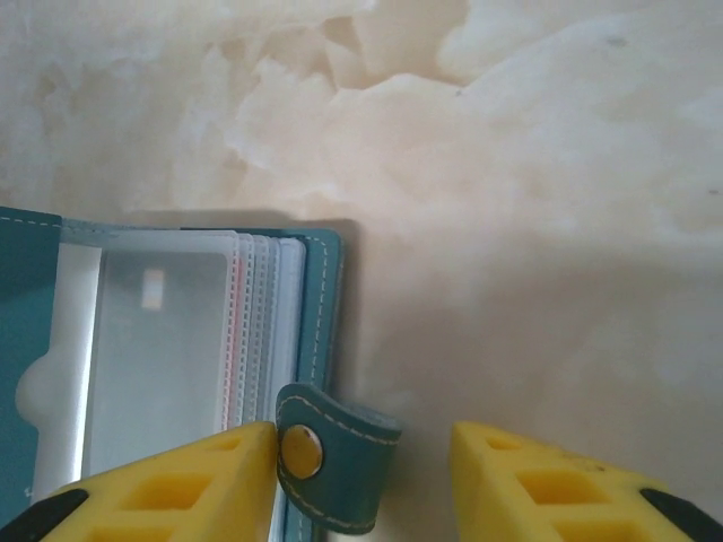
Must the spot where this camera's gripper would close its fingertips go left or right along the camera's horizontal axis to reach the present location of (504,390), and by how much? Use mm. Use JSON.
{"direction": "right", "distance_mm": 30}

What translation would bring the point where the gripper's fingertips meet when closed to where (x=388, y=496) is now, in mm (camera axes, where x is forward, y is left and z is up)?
(10, -6, -16)

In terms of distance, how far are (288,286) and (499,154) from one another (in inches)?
2.25

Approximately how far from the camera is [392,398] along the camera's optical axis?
0.104 meters

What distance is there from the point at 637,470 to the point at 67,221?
0.150 m

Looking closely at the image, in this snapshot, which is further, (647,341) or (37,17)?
(37,17)

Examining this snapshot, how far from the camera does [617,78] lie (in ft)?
0.291

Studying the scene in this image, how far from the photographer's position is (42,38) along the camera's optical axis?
0.180m

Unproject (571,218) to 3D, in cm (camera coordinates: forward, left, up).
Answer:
(9.1, -4.3, 1.2)

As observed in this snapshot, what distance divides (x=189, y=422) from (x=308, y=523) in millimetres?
44

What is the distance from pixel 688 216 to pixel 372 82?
76 millimetres

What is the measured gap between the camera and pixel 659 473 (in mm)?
81

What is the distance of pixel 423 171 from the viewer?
0.105m

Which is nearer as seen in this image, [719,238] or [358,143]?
[719,238]

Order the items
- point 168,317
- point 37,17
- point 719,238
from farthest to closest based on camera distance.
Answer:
point 37,17 → point 168,317 → point 719,238

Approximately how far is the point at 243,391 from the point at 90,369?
0.223 feet

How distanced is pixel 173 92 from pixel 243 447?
11.9 centimetres

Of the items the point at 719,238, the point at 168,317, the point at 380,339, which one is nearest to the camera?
the point at 719,238

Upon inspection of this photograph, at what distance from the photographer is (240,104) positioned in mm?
131

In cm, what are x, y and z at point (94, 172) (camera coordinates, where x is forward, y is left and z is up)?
(15.9, 9.6, 3.7)

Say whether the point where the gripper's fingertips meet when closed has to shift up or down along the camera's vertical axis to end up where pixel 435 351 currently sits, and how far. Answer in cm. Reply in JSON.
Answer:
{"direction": "up", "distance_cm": 1.8}

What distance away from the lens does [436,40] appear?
0.348ft

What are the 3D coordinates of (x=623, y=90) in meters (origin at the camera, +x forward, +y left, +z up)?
(0.088, -0.052, 0.037)

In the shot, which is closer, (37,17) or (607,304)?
(607,304)

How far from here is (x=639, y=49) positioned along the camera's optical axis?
8.7 cm

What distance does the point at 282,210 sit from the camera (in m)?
0.122

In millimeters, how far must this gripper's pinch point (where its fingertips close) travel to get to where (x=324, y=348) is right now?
24
